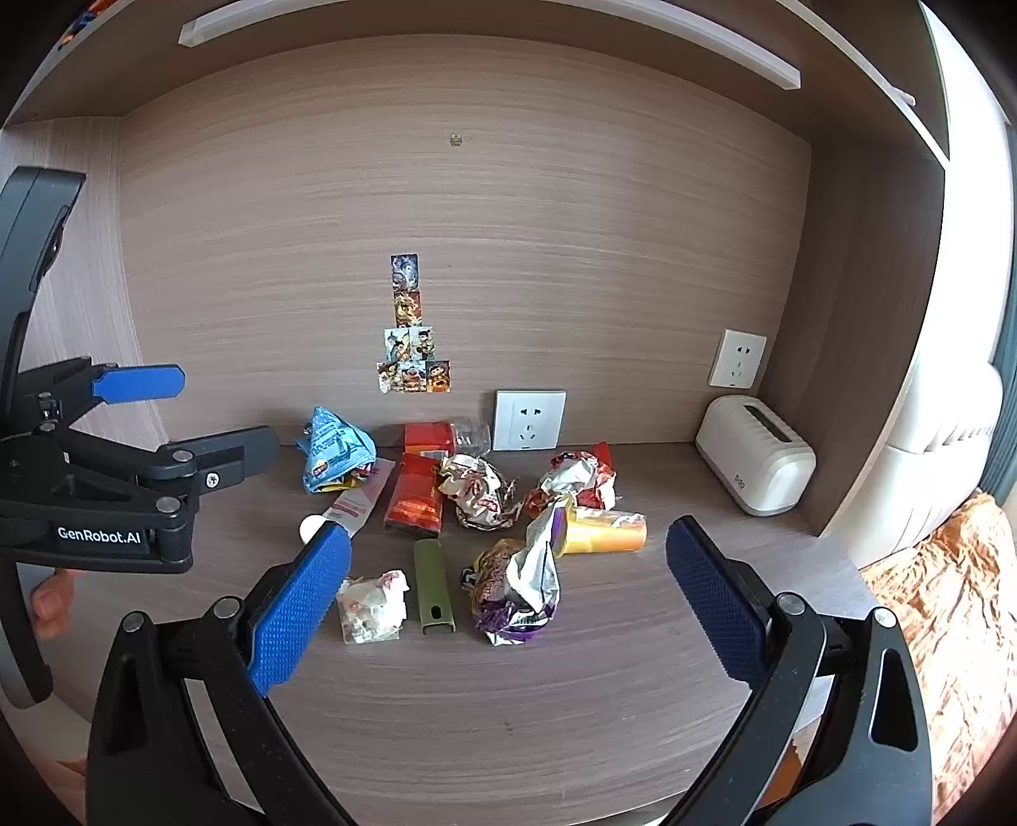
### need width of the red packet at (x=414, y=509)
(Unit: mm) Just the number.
48

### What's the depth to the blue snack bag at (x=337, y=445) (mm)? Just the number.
387

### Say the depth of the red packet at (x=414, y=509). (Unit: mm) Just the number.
356

